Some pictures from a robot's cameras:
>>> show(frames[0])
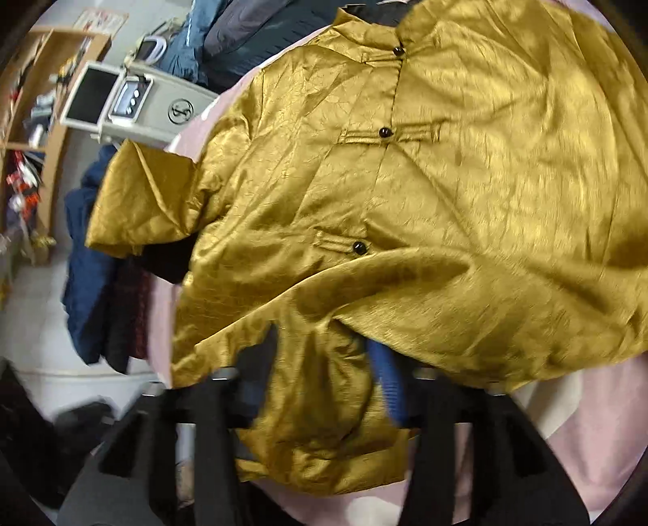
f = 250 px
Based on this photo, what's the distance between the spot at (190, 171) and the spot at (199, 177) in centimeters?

Looks like 4.7 cm.

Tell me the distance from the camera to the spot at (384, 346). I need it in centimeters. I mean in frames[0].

9.9 cm or so.

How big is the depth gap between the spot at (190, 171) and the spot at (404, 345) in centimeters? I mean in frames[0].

About 19.9 cm.

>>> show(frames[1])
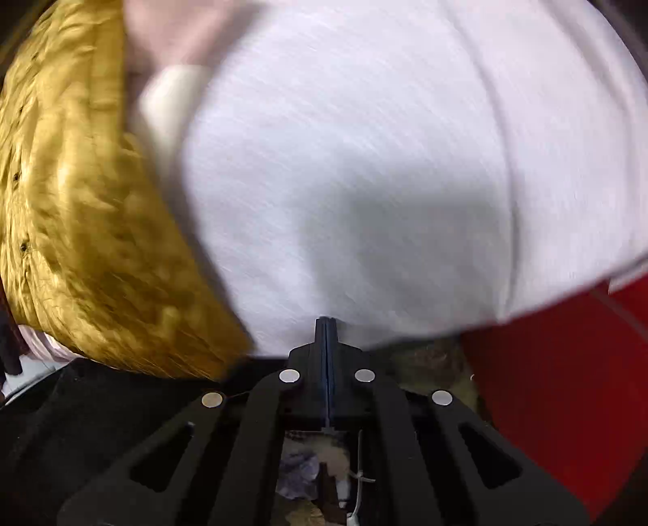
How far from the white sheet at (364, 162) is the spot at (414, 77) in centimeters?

About 4.5 cm apart.

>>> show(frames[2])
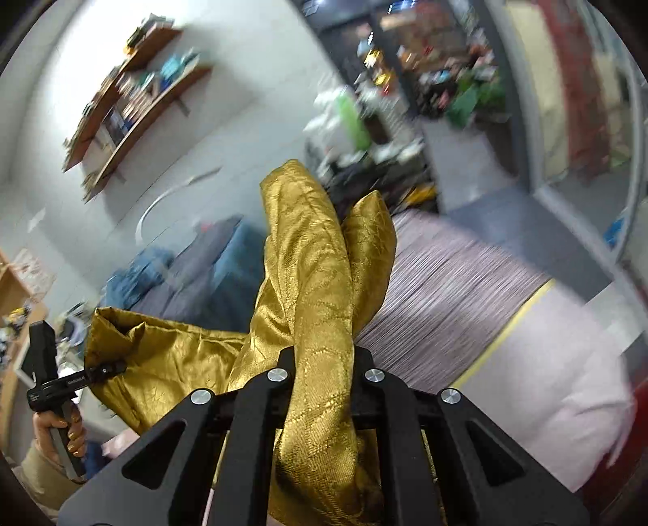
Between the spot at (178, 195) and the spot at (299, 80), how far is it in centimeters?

The distance is about 98.6 cm.

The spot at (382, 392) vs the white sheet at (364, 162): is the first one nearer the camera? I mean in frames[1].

yes

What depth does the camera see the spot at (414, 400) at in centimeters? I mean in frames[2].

I'd estimate 6.9 cm.

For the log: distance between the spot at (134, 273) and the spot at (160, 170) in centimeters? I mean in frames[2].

Around 73.9 cm.

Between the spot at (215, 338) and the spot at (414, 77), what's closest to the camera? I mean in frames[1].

The spot at (414, 77) sits closer.

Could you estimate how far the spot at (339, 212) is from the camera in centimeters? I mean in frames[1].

It's 9.9 cm away.

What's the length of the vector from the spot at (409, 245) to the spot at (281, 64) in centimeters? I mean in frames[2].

123.2 cm or so.

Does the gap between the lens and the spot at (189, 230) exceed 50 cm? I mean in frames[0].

no

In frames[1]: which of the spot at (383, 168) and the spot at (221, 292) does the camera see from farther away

The spot at (221, 292) is further.

